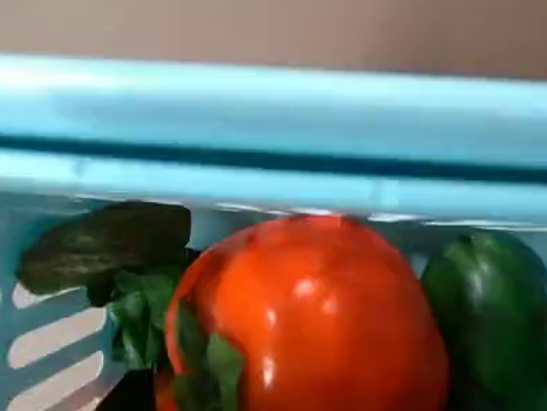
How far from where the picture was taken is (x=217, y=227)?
19.5 cm

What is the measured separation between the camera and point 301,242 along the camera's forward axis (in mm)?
135

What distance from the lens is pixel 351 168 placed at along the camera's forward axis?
5.9 cm

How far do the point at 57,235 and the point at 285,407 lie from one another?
0.260 feet

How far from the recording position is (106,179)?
2.56 inches

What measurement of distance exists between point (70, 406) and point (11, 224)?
76 mm

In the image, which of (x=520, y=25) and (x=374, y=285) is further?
(x=520, y=25)

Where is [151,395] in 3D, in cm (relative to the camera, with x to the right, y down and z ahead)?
(-3.1, 5.0, 14.5)

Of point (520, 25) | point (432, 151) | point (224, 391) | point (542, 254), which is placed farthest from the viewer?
point (520, 25)

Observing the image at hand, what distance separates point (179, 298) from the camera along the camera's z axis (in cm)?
14.6

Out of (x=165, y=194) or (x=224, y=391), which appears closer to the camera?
(x=165, y=194)

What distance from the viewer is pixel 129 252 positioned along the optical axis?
0.172 metres

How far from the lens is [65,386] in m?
0.182

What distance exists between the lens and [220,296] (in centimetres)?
13.5

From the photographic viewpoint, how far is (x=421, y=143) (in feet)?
0.174

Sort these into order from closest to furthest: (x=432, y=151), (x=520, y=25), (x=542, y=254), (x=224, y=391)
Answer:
1. (x=432, y=151)
2. (x=224, y=391)
3. (x=542, y=254)
4. (x=520, y=25)

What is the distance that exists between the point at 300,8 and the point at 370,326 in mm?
126

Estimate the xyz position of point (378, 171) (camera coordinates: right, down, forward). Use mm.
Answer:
(12, -4, 59)

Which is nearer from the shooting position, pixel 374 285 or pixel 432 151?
pixel 432 151

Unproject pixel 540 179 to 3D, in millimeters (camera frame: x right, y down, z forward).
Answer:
(30, -3, 57)

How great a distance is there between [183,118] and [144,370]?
10.4cm

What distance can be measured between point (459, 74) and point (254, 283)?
0.115m

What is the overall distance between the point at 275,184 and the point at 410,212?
0.016 m
